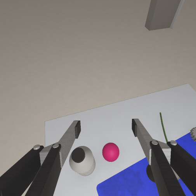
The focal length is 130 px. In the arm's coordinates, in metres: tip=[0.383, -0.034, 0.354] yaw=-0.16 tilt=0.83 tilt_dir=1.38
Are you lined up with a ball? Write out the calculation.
Ball: pixel (110, 152)
Where the gripper would land if lowered straight down: (105, 164)
Gap right in the image ≈ 0.016 m
Gap up in the image ≈ 0.024 m
Image right, in the arm's axes = (cos(yaw), sin(yaw)) = (cos(-0.16), sin(-0.16)) = (0.987, -0.159)
Image up, in the arm's axes = (-sin(yaw), cos(yaw)) = (0.159, 0.987)
Move = gap right × image right + gap up × image up = 0.016 × (0.987, -0.159) + 0.024 × (0.159, 0.987) = (0.020, 0.021) m
Goal = tip + move = (0.383, -0.034) + (0.020, 0.021) = (0.403, -0.013) m
Length of the move = √(0.020² + 0.021²) = 0.029 m
Lined up (within 0.02 m)? 0.029 ≥ 0.02, so no
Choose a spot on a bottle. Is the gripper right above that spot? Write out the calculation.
Bottle: pixel (82, 162)
Where the gripper would land if lowered straight down: (105, 164)
Gap right in the image ≈ -0.056 m
Gap up in the image ≈ -0.013 m
Image right, in the arm's axes = (cos(yaw), sin(yaw)) = (cos(-0.16), sin(-0.16)) = (0.987, -0.159)
Image up, in the arm's axes = (-sin(yaw), cos(yaw)) = (0.159, 0.987)
Move = gap right × image right + gap up × image up = -0.056 × (0.987, -0.159) + (-0.013) × (0.159, 0.987) = (-0.057, -0.004) m
Goal = tip + move = (0.383, -0.034) + (-0.057, -0.004) = (0.326, -0.038) m
Length of the move = √((-0.057)² + (-0.004)²) = 0.057 m
Lined up (within 0.02 m)? 0.057 ≥ 0.02, so no
